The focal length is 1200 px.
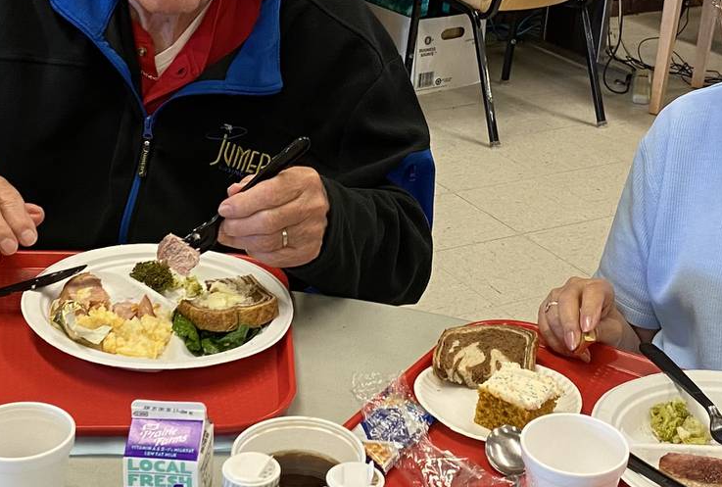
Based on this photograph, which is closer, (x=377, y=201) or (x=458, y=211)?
(x=377, y=201)

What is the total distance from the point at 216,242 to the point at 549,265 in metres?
1.96

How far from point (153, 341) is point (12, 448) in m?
0.29

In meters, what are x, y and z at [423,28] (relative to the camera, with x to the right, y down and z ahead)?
(0.23, -0.79, 4.35)

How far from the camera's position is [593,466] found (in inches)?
43.3

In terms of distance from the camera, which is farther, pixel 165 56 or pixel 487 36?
pixel 487 36

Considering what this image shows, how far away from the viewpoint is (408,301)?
1.71 metres

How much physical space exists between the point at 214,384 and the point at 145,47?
0.56 m

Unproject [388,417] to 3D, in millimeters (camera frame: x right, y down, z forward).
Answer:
(29, 180, 1257)

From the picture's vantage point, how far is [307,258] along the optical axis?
1.45 metres

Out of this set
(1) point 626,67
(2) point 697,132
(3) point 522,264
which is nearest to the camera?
(2) point 697,132

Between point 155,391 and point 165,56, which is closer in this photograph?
point 155,391

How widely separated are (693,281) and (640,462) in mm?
371

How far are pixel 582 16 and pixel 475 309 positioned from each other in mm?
1778

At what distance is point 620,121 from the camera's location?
447 cm

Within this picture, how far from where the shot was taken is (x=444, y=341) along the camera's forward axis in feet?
4.48

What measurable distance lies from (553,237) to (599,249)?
14 centimetres

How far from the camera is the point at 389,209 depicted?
1604 millimetres

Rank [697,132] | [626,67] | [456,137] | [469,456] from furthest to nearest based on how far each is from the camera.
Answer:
[626,67], [456,137], [697,132], [469,456]

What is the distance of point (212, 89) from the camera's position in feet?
5.27

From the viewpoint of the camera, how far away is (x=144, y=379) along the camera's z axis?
1.34 m

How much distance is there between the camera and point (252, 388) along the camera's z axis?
4.41ft

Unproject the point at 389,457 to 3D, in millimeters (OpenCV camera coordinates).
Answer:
(28, 208, 1192)
